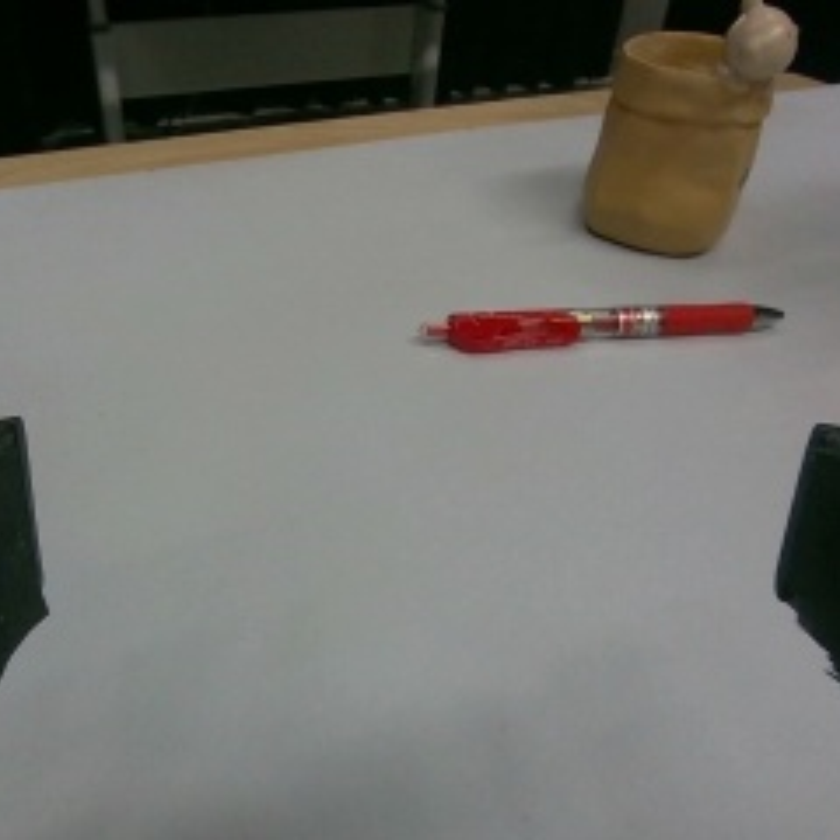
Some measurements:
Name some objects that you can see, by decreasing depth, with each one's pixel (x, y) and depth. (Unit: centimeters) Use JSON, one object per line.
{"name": "brown clay cup", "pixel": [673, 155], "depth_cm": 32.9}
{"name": "red pen", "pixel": [544, 327], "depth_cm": 28.8}

